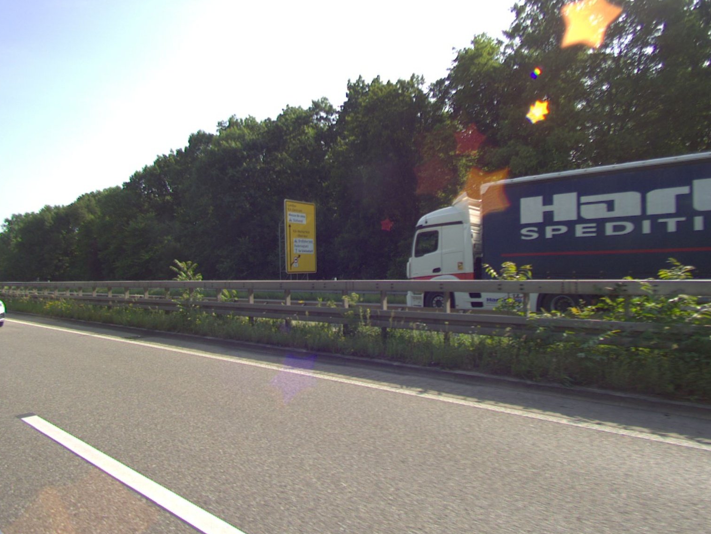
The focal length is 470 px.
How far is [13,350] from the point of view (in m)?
9.40

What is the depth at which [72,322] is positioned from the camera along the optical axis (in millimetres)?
15065

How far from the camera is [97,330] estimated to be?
43.8 feet

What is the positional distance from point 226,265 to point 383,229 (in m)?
27.8

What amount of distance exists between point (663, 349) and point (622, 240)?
7154 millimetres

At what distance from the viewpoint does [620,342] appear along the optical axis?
19.8 ft

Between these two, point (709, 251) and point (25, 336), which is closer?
point (709, 251)

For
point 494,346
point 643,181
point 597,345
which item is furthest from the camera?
point 643,181

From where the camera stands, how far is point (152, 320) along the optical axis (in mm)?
12112

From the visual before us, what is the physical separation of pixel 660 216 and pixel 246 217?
65750mm

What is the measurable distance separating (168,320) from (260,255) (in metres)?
51.1

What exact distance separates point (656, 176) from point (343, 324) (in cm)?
843

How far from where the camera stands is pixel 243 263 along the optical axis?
203 ft

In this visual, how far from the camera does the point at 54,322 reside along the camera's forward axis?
53.1 ft

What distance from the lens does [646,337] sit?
19.2 ft

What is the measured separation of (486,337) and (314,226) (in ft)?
82.8

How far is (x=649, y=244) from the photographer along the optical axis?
38.3 feet

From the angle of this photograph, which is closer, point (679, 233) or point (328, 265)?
point (679, 233)

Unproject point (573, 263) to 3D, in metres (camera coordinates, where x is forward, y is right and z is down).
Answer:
(12.69, 5.75, -0.10)

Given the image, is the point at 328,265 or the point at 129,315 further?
the point at 328,265

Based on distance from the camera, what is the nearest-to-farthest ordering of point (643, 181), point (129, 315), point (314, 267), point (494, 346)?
point (494, 346)
point (643, 181)
point (129, 315)
point (314, 267)

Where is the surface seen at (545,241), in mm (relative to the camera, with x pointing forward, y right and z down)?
(13088, 5188, -684)

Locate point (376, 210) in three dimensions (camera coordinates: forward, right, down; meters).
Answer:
(44.49, 1.90, -5.27)
